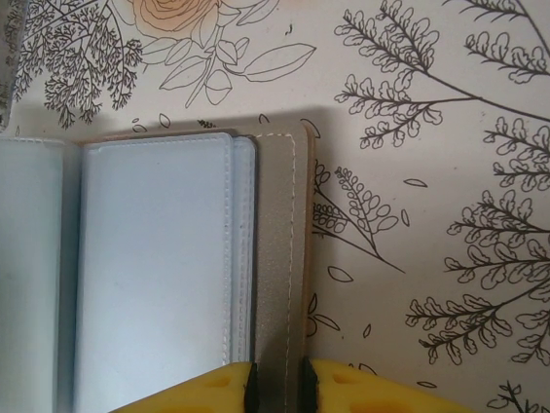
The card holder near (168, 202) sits 5.3 cm from the gripper's fingertips.
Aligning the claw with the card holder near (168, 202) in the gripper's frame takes 2.9 cm left and 3.7 cm up.
